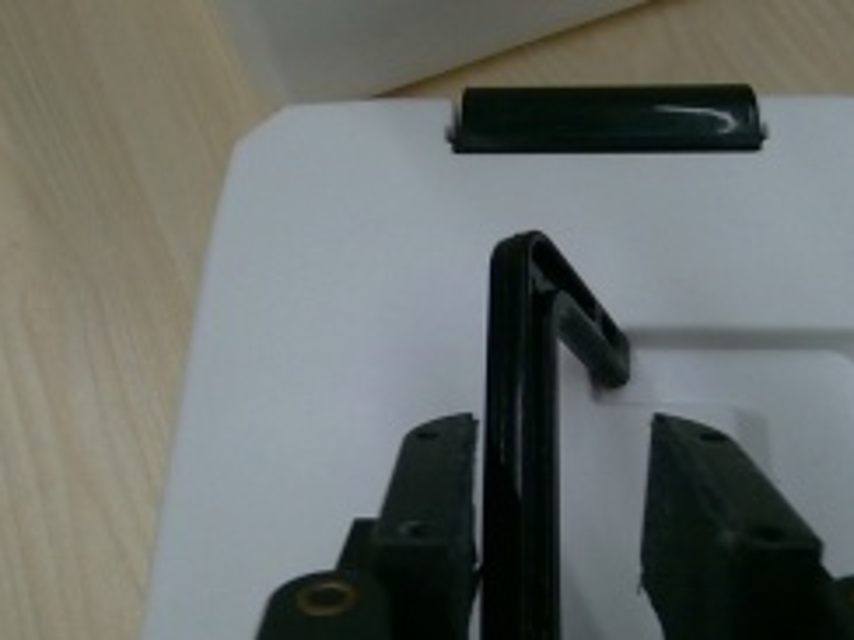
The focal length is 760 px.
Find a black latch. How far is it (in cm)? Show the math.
Location: (603, 117)
Endpoints: (456, 118), (761, 118)
Apparent span = 761 - 456 = 305 px
Actual span ~ 6.8 cm
Distance = focal length * actual span / apparent span = 760 * 6.8 / 305 = 16.9 cm
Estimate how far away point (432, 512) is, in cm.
7.7
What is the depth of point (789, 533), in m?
0.072
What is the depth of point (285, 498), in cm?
14.4
